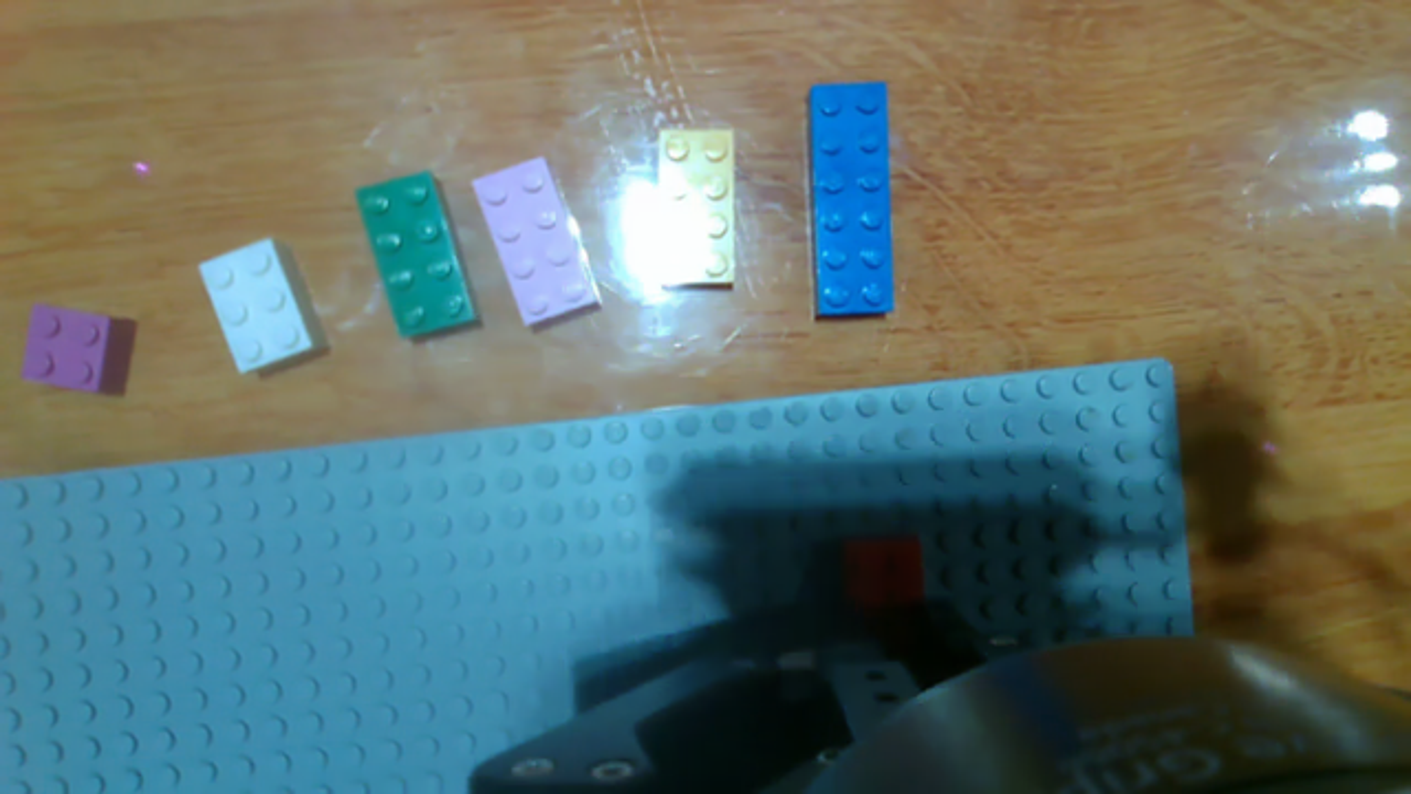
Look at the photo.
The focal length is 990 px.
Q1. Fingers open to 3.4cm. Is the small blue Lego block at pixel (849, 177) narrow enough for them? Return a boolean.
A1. true

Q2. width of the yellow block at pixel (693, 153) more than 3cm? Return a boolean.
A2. false

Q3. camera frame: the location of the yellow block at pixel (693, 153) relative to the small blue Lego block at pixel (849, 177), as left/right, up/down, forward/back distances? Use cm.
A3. left: 3.3cm; up: 0.5cm; back: 0.1cm

